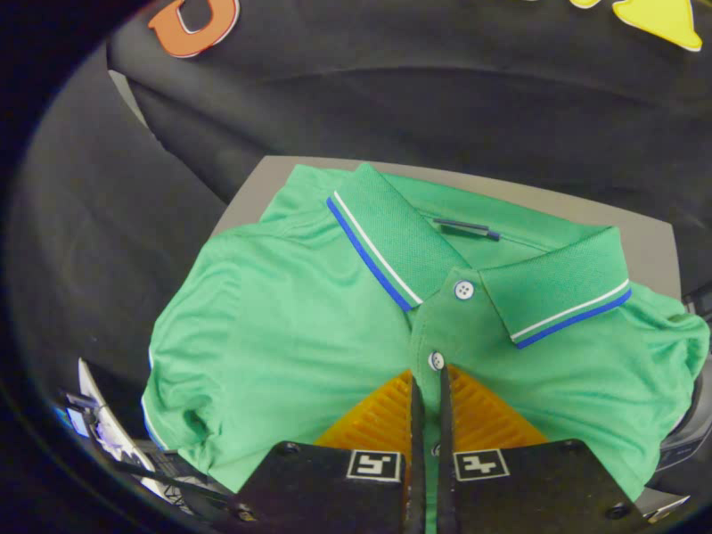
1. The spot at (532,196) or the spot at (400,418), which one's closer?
Weighing the spot at (400,418) against the spot at (532,196) for camera distance, the nearer is the spot at (400,418).
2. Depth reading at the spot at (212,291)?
As far as I can tell, the spot at (212,291) is 197 mm from the camera.
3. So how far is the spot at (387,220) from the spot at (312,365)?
A string stretched from the spot at (387,220) to the spot at (312,365) would measure 104 mm.
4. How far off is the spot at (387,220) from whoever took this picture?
The spot at (387,220) sits 165 mm from the camera.
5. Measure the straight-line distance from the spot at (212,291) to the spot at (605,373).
Measured point to point, the spot at (212,291) and the spot at (605,373) are 256 mm apart.
